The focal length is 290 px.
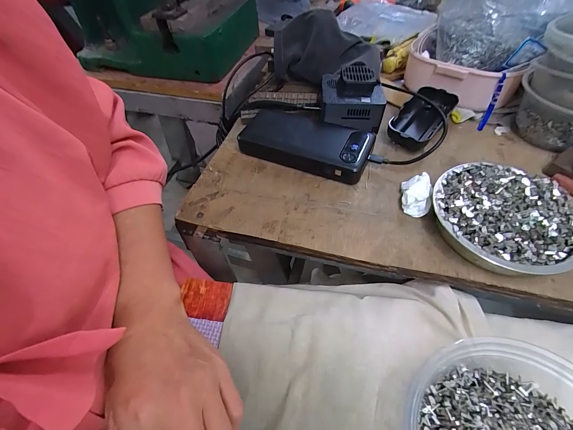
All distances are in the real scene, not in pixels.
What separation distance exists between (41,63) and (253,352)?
0.250m

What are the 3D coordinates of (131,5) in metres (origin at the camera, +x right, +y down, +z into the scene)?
(-0.277, -0.374, 0.511)

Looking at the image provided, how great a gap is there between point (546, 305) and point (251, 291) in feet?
0.943

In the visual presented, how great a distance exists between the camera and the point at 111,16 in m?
0.551

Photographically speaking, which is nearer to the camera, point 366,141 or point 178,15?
point 366,141

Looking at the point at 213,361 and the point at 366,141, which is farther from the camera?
the point at 366,141

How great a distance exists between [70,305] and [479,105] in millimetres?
469

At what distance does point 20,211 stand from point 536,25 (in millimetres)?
528

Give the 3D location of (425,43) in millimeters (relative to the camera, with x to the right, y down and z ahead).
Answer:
(201, -248, 412)

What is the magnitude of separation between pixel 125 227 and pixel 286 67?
30.8 cm

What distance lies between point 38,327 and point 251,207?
0.634 ft

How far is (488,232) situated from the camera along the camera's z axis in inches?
9.62

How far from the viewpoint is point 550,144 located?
0.325m

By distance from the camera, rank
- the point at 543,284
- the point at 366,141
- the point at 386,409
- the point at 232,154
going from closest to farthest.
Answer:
1. the point at 386,409
2. the point at 543,284
3. the point at 366,141
4. the point at 232,154

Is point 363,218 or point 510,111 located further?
point 510,111

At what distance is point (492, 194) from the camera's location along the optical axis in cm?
26.1

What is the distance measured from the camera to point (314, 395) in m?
0.220

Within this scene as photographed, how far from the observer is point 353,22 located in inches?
19.70

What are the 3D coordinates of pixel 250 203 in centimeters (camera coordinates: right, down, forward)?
(-3.9, -1.3, 31.0)

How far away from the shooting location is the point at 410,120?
375 millimetres

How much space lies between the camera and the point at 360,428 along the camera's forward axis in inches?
8.15

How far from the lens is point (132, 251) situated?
23.3 centimetres

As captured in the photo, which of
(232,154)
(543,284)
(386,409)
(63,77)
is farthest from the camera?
(232,154)
